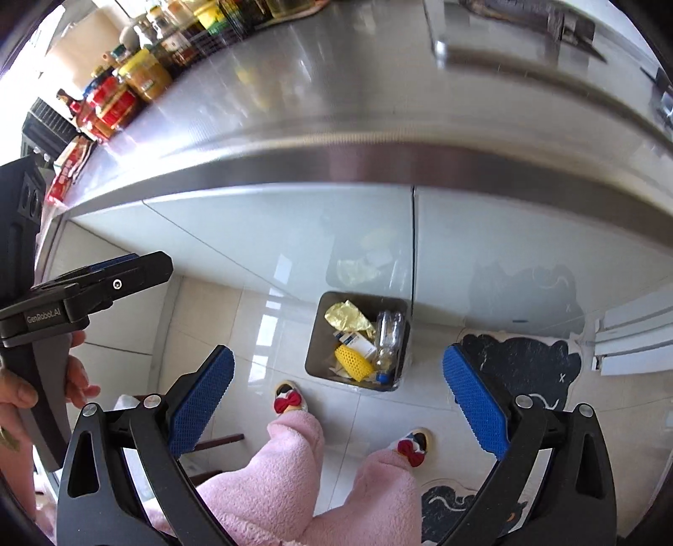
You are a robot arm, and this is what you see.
Tell me how far it is between the spot at (x=243, y=405) and the spot at (x=186, y=130).
A. 221.3 cm
B. 104.1 cm
B

please estimate depth for the spot at (x=406, y=141)
A. 10.9 cm
B. 4.6 cm
C. 7.1 cm
D. 3.0 cm
A

how about the spot at (x=275, y=90), is it farther than 7.1 cm from the camera
A. No
B. Yes
B

Tell me the distance between the camera and the spot at (x=198, y=209).
A. 49.8 cm
B. 29.2 cm
B

depth from camera for the spot at (x=505, y=300)
A. 39.0 cm
B. 9.4 cm
C. 19.1 cm
D. 4.6 cm
A

distance the spot at (x=473, y=371) and the spot at (x=406, y=141)
A. 20.1 cm
B. 5.6 cm
C. 2.9 cm
D. 10.6 cm
D

Pick the nearer of the spot at (x=473, y=371) and the spot at (x=243, y=405).
A. the spot at (x=473, y=371)
B. the spot at (x=243, y=405)
A

Give me the range from the camera to the spot at (x=186, y=130).
A. 32.0 cm
B. 18.0 cm
C. 101.5 cm
D. 57.0 cm
B

